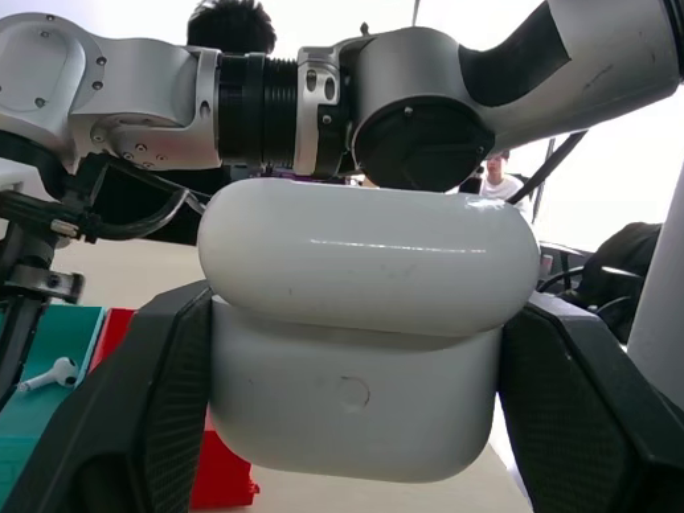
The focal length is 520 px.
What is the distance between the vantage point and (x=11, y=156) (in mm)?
211

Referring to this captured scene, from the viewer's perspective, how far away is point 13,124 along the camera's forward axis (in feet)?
0.696

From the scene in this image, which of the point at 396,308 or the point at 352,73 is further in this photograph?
the point at 352,73

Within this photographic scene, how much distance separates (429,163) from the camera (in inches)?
10.41

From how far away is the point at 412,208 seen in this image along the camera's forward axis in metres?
0.079

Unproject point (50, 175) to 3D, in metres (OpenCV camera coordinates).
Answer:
(-0.130, -0.037, 0.225)

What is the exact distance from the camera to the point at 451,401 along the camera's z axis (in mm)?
83

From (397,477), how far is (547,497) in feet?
0.078

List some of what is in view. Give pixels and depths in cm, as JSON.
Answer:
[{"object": "white case", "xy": [364, 329], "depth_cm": 8.2}]

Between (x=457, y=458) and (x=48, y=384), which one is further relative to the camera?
(x=48, y=384)

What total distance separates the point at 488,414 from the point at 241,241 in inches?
1.98

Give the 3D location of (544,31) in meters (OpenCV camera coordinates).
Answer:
(0.091, -0.102, 0.239)

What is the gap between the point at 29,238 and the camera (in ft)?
0.703

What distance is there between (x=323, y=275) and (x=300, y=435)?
0.030m

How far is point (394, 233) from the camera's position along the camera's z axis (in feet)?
0.249

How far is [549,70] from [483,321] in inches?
7.94

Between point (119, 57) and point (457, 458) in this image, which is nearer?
point (457, 458)

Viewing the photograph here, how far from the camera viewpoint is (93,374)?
0.220 ft
